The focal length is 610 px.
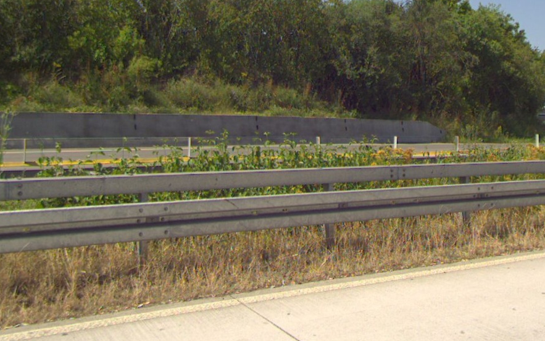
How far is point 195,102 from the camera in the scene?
77.1 feet

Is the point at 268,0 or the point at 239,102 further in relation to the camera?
the point at 268,0

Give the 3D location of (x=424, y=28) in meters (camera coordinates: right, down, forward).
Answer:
(8.42, -7.52, 32.76)

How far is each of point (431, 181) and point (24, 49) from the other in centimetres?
1822

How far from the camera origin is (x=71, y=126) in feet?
65.7

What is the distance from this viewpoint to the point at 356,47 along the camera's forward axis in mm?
28957

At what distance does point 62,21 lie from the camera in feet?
77.0

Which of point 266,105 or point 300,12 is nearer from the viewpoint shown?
point 266,105

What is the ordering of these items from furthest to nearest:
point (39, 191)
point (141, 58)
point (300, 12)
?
point (300, 12), point (141, 58), point (39, 191)

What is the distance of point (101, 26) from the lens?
76.4 ft

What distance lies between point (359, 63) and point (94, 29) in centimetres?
1221

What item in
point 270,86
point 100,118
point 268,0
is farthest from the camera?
point 268,0

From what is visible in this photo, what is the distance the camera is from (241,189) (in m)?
6.84

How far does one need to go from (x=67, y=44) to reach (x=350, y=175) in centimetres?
1886

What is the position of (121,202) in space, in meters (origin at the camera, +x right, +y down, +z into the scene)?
(-1.51, 0.30, 6.24)

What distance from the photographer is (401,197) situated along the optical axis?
6726mm

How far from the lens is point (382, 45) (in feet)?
110

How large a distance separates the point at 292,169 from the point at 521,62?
44.7 meters

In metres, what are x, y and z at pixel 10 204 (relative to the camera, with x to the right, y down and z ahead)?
(-2.58, 0.31, 6.18)

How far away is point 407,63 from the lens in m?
34.2

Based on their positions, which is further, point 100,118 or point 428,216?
point 100,118

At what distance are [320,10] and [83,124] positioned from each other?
14.7 m

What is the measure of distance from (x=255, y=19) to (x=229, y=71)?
187 inches
